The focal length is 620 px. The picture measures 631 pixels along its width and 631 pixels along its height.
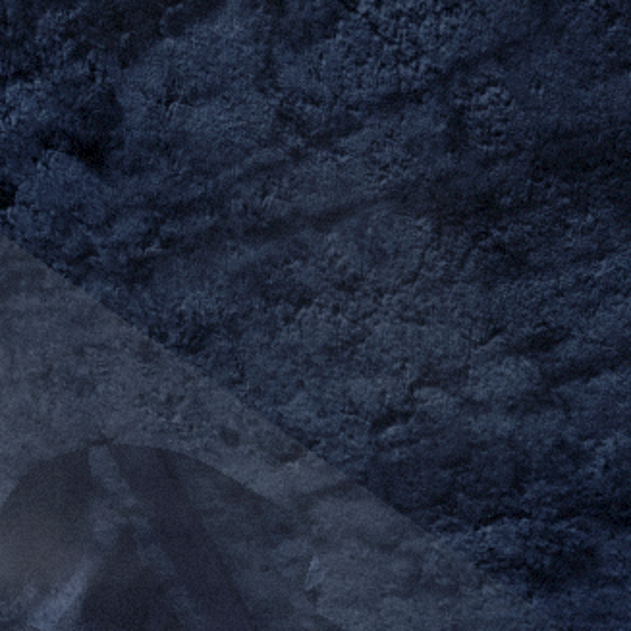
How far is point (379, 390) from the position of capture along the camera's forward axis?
4.93 feet

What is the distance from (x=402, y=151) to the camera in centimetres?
125

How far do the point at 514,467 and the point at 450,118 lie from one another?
0.83 meters

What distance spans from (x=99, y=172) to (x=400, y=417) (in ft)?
3.04

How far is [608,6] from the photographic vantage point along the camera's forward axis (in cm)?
104

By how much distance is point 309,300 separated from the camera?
1.45m

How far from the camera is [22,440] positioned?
74.4 inches

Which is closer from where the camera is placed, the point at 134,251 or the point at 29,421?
the point at 134,251

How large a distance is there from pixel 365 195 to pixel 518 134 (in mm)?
332

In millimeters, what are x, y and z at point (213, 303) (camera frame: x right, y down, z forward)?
(-249, -36, 1518)

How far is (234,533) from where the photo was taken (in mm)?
2909

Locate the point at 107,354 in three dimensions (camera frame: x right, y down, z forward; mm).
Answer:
(-553, 94, 1669)

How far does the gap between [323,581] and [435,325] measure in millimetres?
870

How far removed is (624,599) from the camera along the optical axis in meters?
1.58

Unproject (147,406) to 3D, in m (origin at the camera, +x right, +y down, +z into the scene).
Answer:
(-0.45, 0.24, 1.71)

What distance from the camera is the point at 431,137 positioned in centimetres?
122

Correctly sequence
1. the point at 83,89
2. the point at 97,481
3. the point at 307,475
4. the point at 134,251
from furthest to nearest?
the point at 97,481 > the point at 307,475 > the point at 134,251 > the point at 83,89

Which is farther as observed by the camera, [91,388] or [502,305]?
[91,388]

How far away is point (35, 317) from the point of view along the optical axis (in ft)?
5.51

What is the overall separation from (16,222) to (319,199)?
80 centimetres

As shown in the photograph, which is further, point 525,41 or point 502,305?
point 502,305

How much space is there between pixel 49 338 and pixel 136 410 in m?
0.30

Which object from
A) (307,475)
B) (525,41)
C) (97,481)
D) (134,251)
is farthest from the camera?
(97,481)
